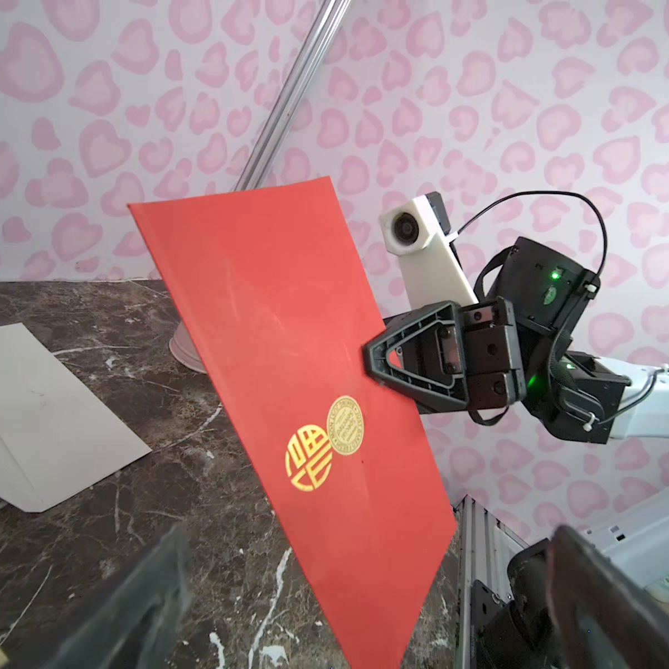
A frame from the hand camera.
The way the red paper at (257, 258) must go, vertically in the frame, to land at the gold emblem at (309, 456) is down.
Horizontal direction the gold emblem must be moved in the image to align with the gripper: right.
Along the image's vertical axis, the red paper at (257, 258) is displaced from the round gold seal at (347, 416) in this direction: up.
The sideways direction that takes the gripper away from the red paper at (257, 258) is right.
